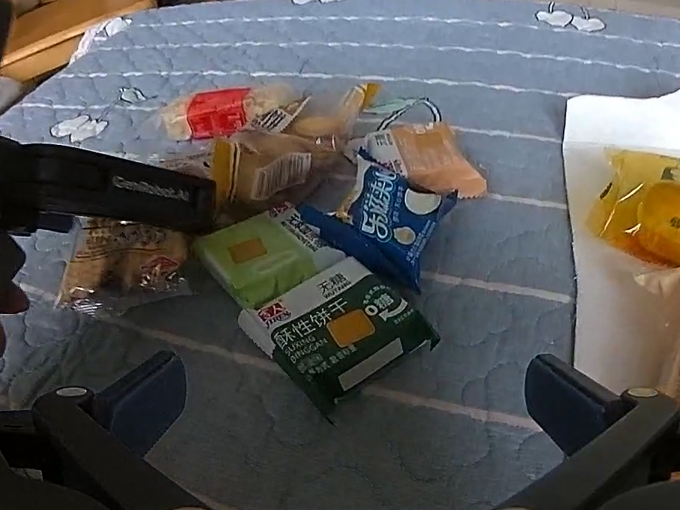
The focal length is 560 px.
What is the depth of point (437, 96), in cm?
37.2
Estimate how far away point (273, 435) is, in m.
0.192
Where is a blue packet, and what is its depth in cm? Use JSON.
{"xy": [388, 227], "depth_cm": 25.4}
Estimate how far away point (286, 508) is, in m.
0.171
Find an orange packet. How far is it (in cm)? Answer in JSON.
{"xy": [433, 159], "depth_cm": 29.1}
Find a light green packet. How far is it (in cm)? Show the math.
Position in the image: (257, 261)
Edge pixels: (217, 280), (307, 227)
Apparent size = sqrt((307 - 217)**2 + (280 - 227)**2) = 104 px
True size ~ 4.8 cm
Distance = focal length * true size / apparent size = 560 * 4.8 / 104 = 25.8 cm
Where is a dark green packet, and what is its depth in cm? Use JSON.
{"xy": [350, 339], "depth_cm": 20.7}
